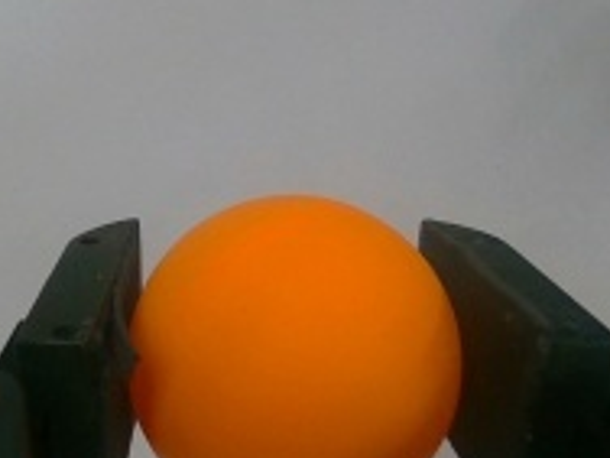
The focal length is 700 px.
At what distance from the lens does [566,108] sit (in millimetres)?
303

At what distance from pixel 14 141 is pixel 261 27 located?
11.3 centimetres

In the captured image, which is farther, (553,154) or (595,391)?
(553,154)

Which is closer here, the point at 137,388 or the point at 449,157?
the point at 137,388

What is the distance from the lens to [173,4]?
0.292m

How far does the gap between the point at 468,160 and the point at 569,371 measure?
0.681ft

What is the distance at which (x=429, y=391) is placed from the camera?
0.277 ft

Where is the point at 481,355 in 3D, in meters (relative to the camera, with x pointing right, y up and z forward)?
(0.021, -0.015, 0.088)

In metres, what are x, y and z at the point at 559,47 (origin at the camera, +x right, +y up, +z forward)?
(0.107, 0.077, 0.323)

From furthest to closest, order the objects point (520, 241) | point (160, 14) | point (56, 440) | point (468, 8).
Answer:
point (468, 8), point (160, 14), point (520, 241), point (56, 440)

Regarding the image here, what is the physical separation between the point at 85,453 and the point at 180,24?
0.789ft

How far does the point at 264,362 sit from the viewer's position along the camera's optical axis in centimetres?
7.8

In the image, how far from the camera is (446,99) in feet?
0.963

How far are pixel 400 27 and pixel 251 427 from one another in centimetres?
26.1

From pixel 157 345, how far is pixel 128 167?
0.562 ft

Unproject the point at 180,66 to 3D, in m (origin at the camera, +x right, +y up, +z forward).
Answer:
(-0.049, 0.063, 0.274)

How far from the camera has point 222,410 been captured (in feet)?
0.255

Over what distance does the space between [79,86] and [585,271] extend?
19.4 centimetres

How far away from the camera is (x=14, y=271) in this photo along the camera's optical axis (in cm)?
21.3

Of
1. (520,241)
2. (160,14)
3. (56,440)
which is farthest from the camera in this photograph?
(160,14)

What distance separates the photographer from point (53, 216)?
22.7cm

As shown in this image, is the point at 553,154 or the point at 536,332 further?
the point at 553,154

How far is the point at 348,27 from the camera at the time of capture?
0.305m
